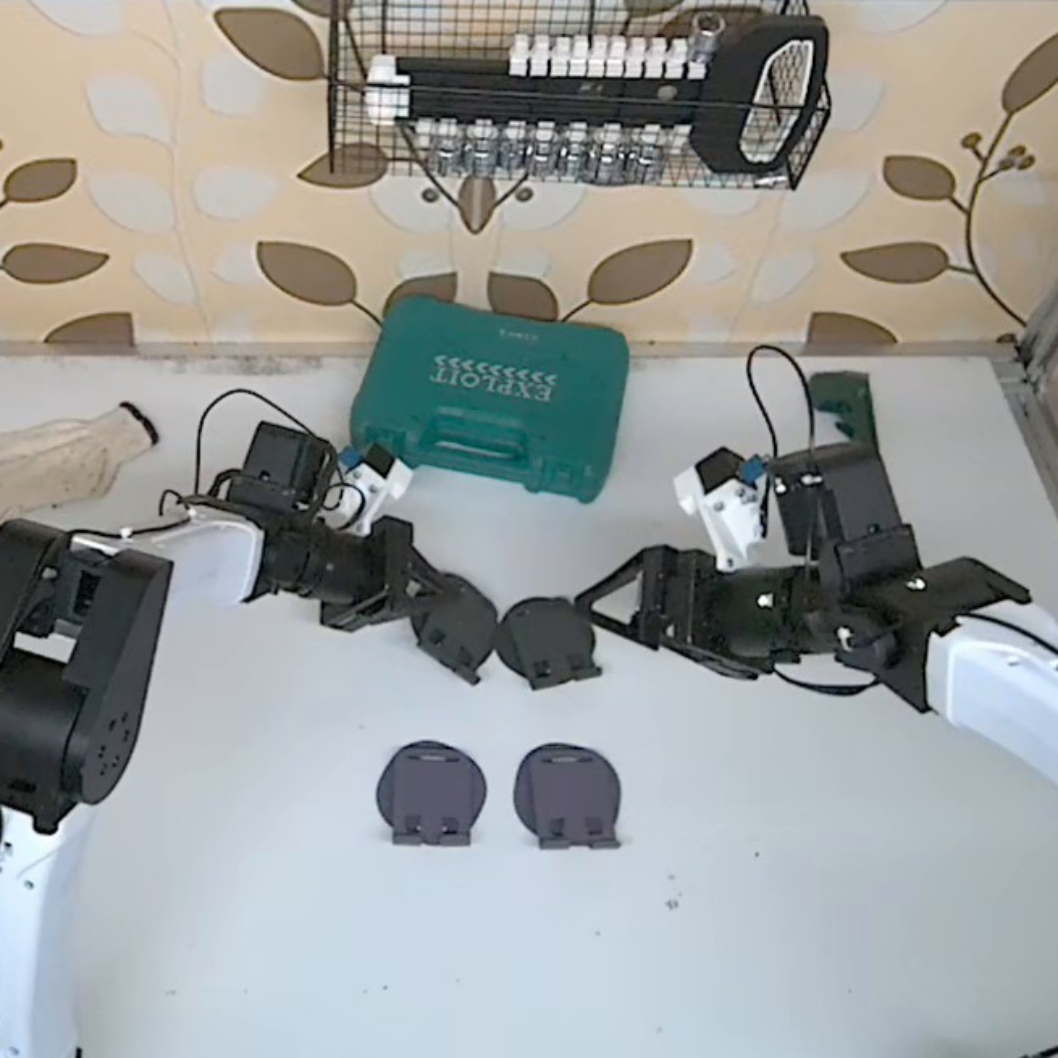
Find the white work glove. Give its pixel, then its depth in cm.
(41, 464), 112.9 cm
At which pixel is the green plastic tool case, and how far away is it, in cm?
(483, 391), 113.2 cm
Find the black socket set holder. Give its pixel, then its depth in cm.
(755, 91), 85.0 cm
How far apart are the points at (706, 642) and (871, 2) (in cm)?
56.2
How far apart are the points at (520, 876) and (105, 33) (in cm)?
75.6
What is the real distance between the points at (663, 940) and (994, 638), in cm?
39.5
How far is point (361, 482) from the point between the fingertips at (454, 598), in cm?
12.6
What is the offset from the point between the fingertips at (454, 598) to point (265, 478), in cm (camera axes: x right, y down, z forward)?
-14.4, -10.1, -12.2
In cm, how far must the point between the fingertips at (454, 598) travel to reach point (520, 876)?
22.5
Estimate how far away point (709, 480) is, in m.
0.823
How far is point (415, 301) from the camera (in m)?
1.214
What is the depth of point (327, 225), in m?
1.127
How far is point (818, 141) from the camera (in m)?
0.865
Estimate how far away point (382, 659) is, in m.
0.975
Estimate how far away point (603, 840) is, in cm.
89.0
